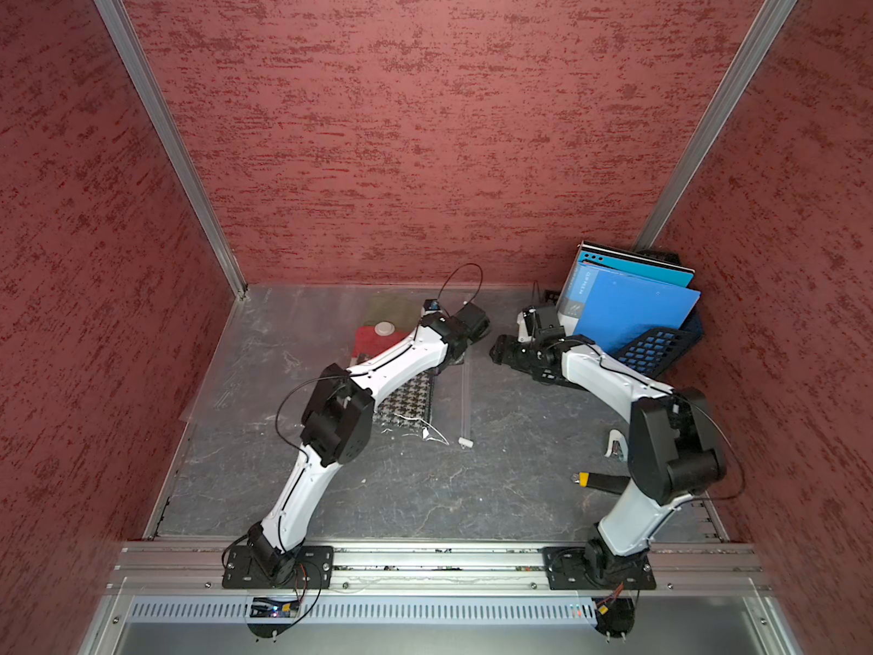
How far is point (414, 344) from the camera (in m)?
0.646
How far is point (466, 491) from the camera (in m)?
0.851
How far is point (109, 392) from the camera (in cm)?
73.4
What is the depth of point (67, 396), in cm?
64.3
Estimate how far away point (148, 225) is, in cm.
84.0
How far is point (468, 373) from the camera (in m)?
1.027
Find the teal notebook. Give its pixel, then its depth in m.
(602, 256), 0.875 m
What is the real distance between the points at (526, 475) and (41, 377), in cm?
90.0
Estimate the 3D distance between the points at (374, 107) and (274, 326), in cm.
64.4
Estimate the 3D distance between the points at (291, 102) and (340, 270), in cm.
48.5
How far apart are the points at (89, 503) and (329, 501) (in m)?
0.420
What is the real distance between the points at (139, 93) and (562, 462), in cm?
119.6
